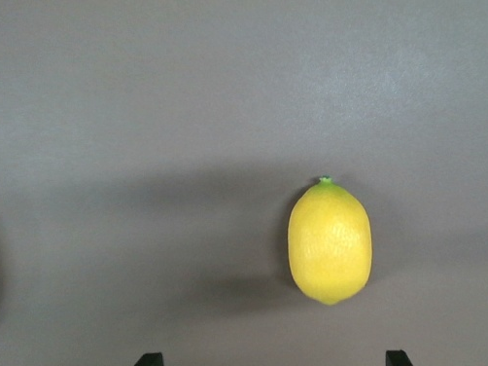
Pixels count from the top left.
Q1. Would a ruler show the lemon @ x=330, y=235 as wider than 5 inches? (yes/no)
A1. No.

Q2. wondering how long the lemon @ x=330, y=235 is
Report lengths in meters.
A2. 0.095 meters.

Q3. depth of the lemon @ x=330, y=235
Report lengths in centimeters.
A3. 25.3 centimeters.

